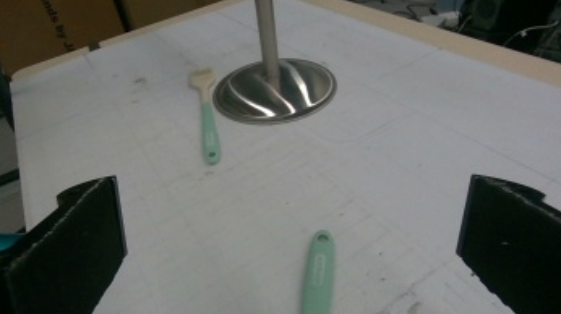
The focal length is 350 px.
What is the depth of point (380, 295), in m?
0.22
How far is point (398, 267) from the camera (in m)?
0.23
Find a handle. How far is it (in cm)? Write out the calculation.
Pixel: (318, 284)
Opposite edges: (302, 298), (329, 301)
Apparent span = √((329 − 302)² + (301 − 298)²) = 27 px
Real span ≈ 1.7 cm
Depth = focal length × real span ÷ apparent span = 350 × 1.7 ÷ 27 = 22.0 cm
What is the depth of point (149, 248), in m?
0.27
